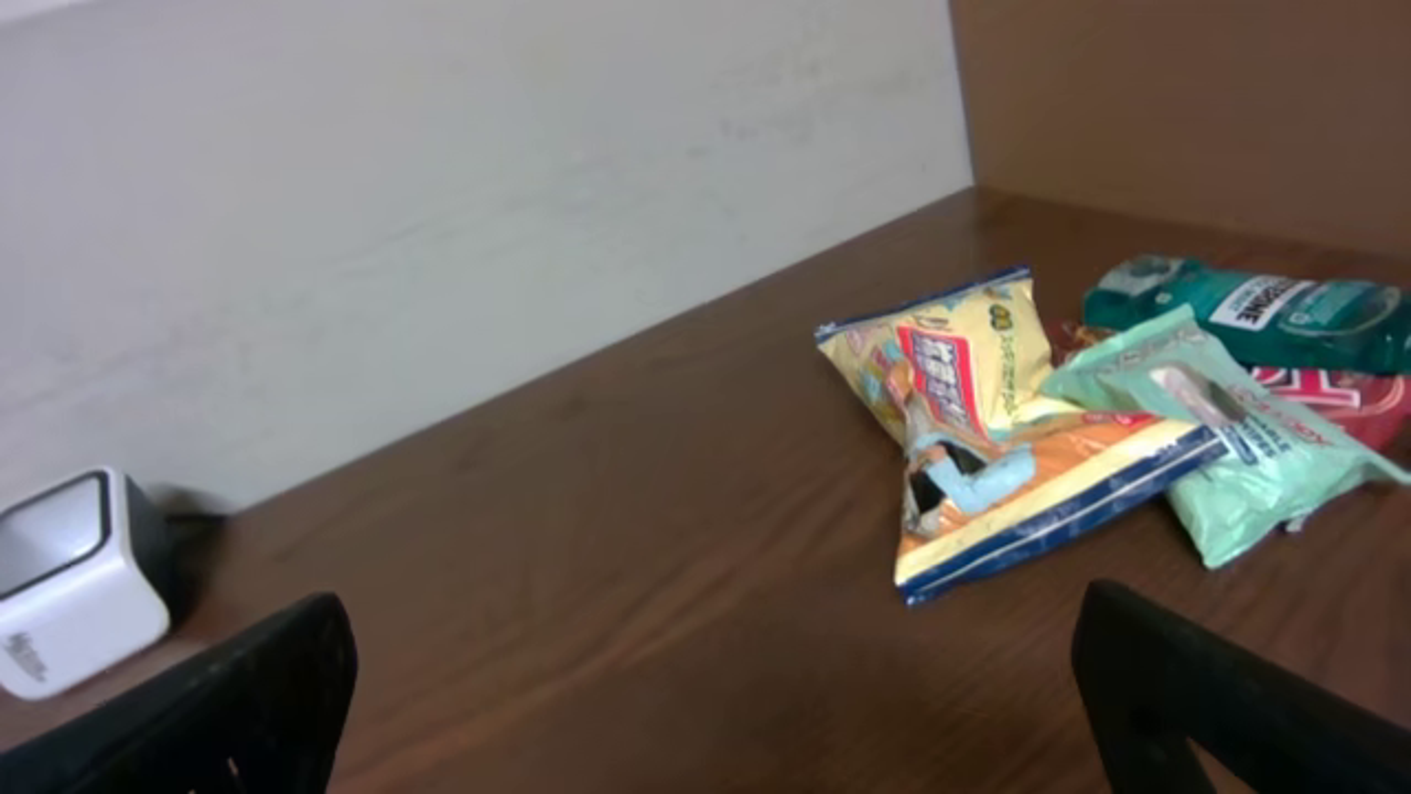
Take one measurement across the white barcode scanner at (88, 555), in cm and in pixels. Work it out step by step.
Real size ≈ 13.0 cm
Endpoints: (88, 473), (88, 676)
Apparent size = 676 − 473 = 203 px
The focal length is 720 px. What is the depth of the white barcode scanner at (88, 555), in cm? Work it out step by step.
Distance = focal length × real size ÷ apparent size = 720 × 13.0 ÷ 203 = 46.1 cm
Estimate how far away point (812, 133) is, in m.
0.630
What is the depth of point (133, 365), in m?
0.498
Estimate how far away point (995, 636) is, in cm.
27.1
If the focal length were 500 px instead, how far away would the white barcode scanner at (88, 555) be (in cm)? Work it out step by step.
Distance = focal length × real size ÷ apparent size = 500 × 13.0 ÷ 203 = 32.0 cm
